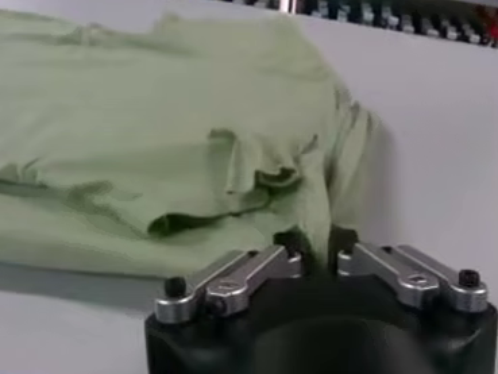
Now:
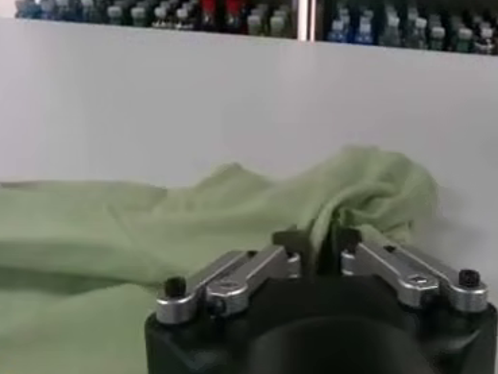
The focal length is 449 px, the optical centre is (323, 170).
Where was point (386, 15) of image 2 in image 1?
[362, 11]
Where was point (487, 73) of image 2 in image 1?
[436, 52]
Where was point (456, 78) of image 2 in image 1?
[410, 53]
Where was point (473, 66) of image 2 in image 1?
[425, 46]
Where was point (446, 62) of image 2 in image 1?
[403, 41]
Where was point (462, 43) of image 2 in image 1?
hidden
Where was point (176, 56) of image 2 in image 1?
[174, 12]
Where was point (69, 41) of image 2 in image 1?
out of view
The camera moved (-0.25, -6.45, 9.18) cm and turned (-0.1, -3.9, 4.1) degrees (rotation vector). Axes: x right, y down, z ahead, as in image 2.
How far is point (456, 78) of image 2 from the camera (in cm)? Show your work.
Match in image 1: (410, 53)
Lens distortion: small
With the camera's turn undone = (410, 53) rotated by (0.1, 3.9, -4.1) degrees = (433, 43)
Shift in y = 43 - 78 = -35 px
Pixels from centre = 43 - 170 = -127 px
Depth = (focal length × move down - pixels from centre × move ahead) / shift = (449 × (-6.45) - (-127) × 9.18) / (-35) = (-2896.05 - (-1165.86)) / (-35) = -1730.19 / (-35) = 49.4 cm
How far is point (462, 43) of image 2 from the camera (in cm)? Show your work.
Match in image 1: hidden, so can't triangulate
Estimated depth ≈ 131.6 cm
